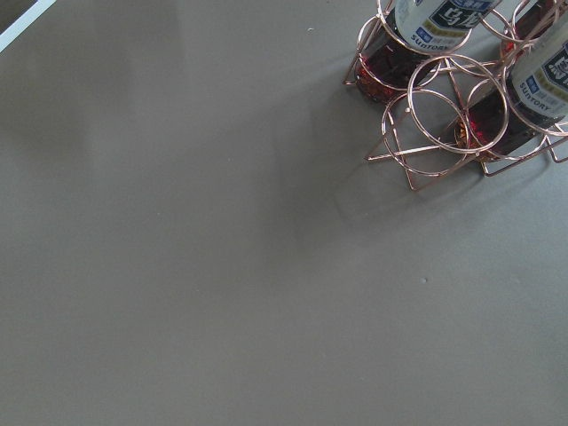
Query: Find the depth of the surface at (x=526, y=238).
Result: 0.437 m
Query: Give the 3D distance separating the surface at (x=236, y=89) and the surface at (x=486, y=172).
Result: 0.282 m
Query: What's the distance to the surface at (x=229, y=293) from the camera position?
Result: 0.384 m
